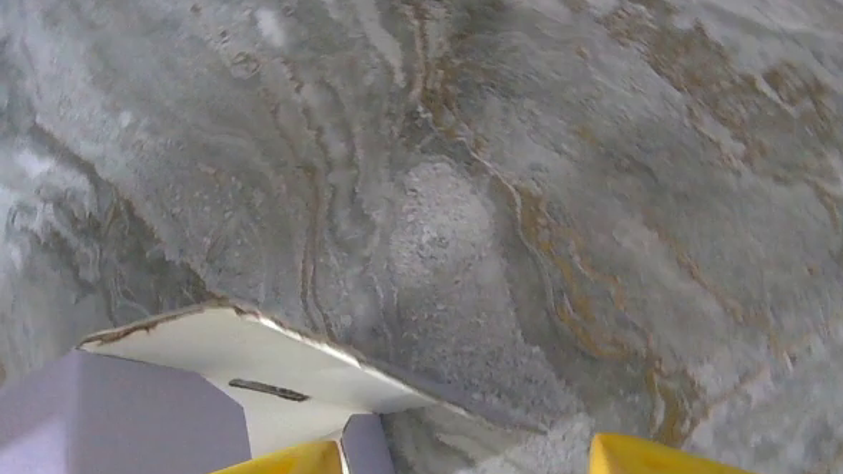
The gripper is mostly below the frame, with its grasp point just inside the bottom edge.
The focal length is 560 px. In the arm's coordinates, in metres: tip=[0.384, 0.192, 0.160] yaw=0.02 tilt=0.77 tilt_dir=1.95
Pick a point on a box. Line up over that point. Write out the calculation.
Box: pixel (129, 410)
Where the gripper would land: (583, 429)
Error right in the image ≈ -0.089 m
Error up in the image ≈ 0.010 m
Image right, in the arm's axes = (cos(yaw), sin(yaw)) = (cos(0.02), sin(0.02)) = (1.000, 0.020)
Image up, in the arm's axes = (-sin(yaw), cos(yaw)) = (-0.020, 1.000)
Move = error right · image right + error up · image up = -0.089 · (1.000, 0.020) + 0.010 · (-0.020, 1.000) = (-0.089, 0.008) m
Target = tip + move = (0.384, 0.192) + (-0.089, 0.008) = (0.295, 0.200) m
Distance to move = √((-0.089)² + 0.008²) = 0.089 m
Already lined up (within 0.02 m)? 0.089 ≥ 0.02, so no
